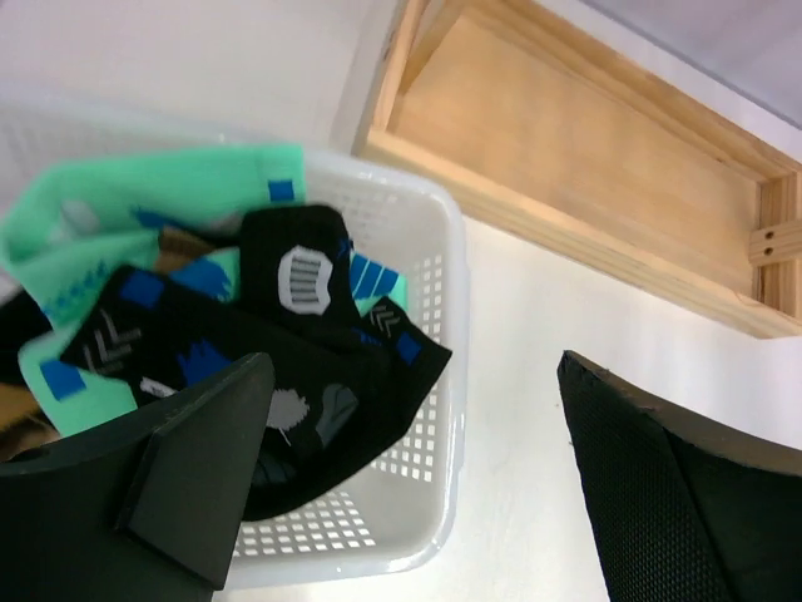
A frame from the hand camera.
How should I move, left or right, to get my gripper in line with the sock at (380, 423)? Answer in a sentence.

Pretty sure it's left.

